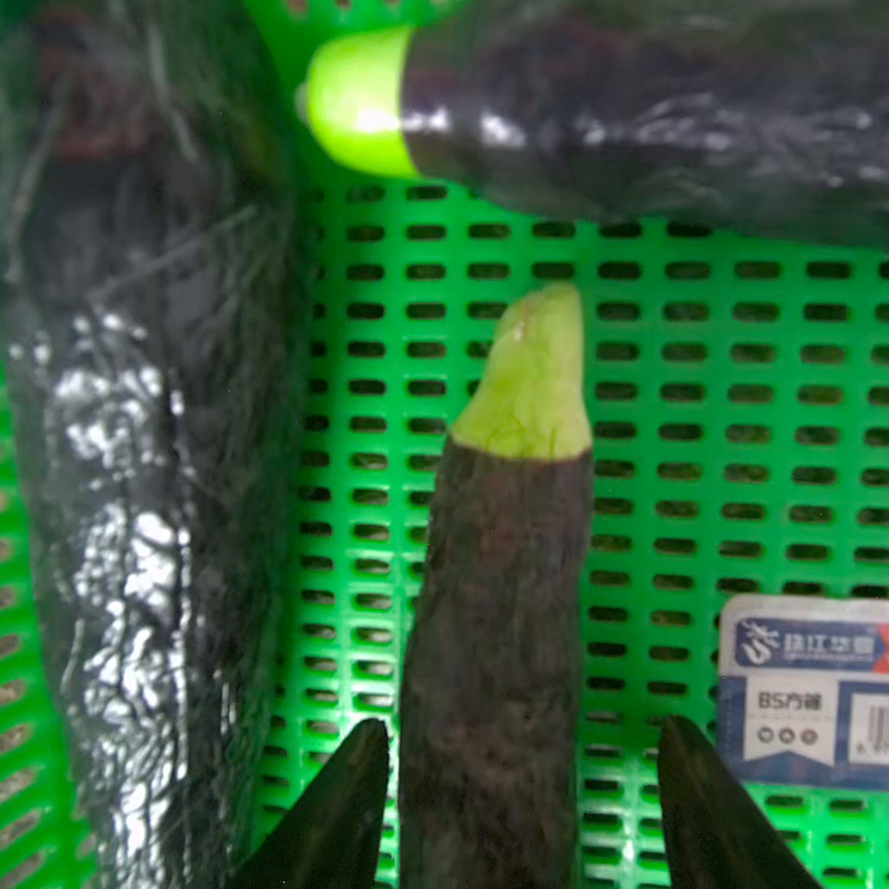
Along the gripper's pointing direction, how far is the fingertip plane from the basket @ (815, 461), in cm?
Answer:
1.7 centimetres
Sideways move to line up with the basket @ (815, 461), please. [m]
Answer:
0.052 metres right
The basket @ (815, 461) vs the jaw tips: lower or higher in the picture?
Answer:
Higher
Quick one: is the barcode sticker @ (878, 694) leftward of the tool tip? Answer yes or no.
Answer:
No
